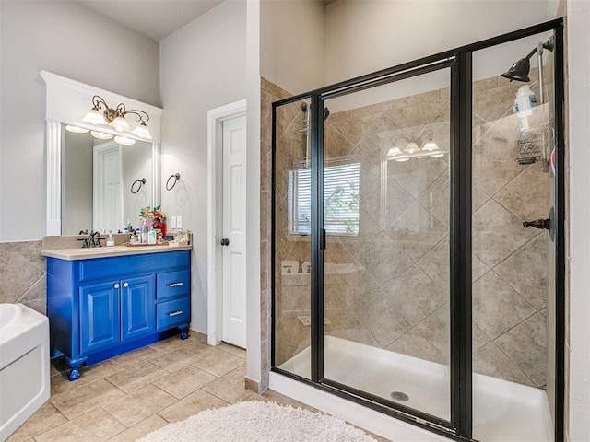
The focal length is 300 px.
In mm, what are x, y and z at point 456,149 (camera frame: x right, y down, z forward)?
(776, -343, 1459)

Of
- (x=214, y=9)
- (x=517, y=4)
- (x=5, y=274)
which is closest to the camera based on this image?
(x=517, y=4)

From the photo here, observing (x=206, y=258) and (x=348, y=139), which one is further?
(x=206, y=258)

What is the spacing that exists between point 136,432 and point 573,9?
8.82 feet

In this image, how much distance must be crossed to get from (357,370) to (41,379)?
2015 mm

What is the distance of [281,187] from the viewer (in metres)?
2.12

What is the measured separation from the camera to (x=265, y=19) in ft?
6.59

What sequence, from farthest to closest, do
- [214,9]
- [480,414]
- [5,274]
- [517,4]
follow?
[214,9], [5,274], [517,4], [480,414]

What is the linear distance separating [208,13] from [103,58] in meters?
1.11

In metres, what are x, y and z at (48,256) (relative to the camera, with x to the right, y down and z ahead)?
(-1.98, 0.28, 2.44)

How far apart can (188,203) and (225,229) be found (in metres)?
0.52

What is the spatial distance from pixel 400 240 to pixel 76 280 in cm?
240

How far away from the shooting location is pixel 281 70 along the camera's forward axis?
2.19m

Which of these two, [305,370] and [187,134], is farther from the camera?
[187,134]

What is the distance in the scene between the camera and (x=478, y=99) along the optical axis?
1.86 metres

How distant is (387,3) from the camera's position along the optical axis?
2414mm

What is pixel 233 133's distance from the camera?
2.86 meters

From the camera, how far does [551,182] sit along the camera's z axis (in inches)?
56.0

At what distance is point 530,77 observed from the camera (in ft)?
5.48

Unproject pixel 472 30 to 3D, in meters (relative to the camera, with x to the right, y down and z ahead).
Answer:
(1.20, -1.29, 2.06)

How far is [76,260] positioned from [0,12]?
1.98 meters

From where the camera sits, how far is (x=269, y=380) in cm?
205

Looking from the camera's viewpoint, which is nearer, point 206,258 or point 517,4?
point 517,4
